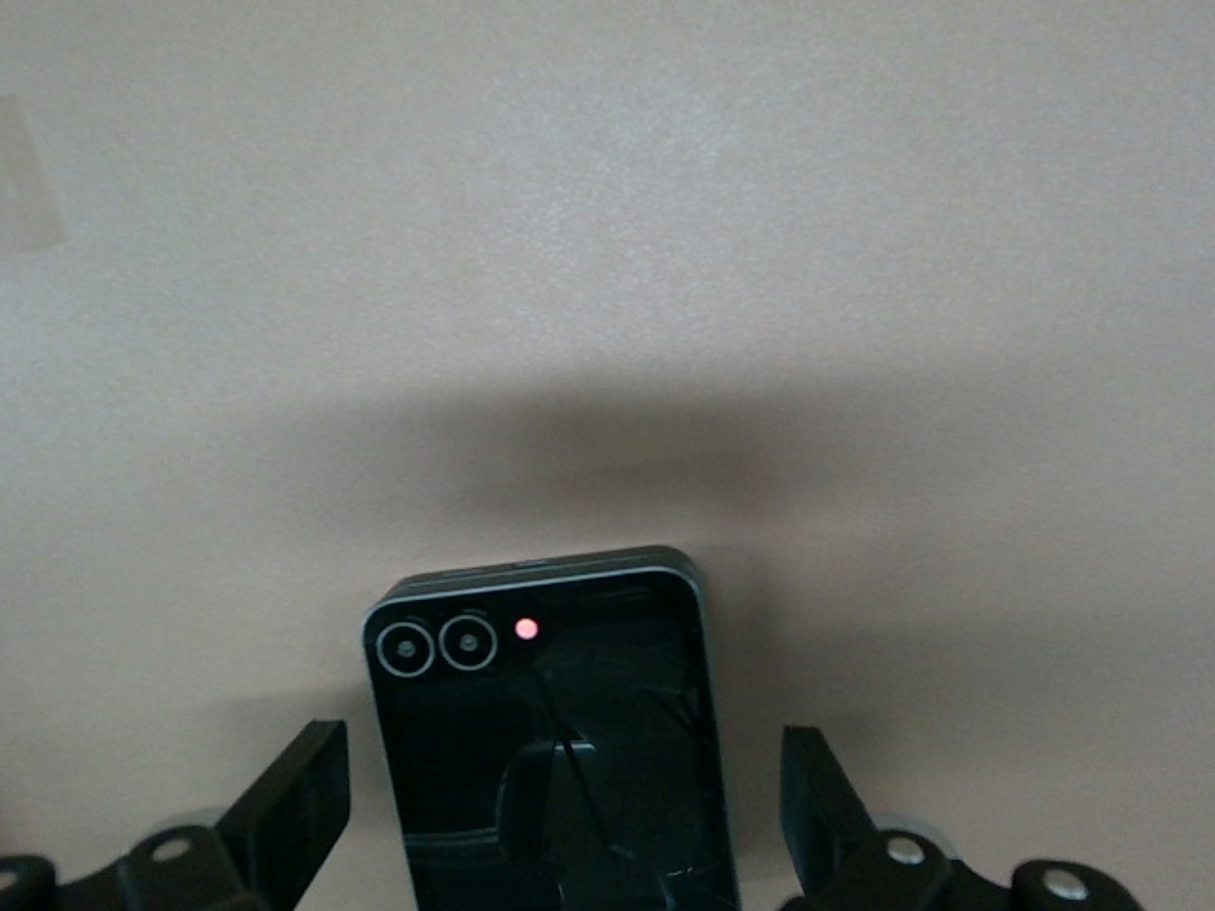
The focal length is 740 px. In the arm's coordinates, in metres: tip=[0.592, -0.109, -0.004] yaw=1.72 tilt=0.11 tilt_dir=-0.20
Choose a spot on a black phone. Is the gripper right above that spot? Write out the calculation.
Black phone: at (551, 731)
Where the gripper would land: (567, 741)
Error right in the image ≈ -0.001 m
Error up in the image ≈ 0.010 m
Image right, in the arm's axes = (cos(yaw), sin(yaw)) = (cos(1.72), sin(1.72)) = (-0.149, 0.989)
Image up, in the arm's axes = (-sin(yaw), cos(yaw)) = (-0.989, -0.149)
Move = error right * image right + error up * image up = -0.001 * (-0.149, 0.989) + 0.010 * (-0.989, -0.149) = (-0.010, -0.002) m
Target = tip + move = (0.592, -0.109) + (-0.010, -0.002) = (0.582, -0.111) m
Distance to move = sqrt((-0.010)^2 + (-0.002)^2) = 0.010 m
Lined up (within 0.02 m)? 0.010 < 0.02, so yes
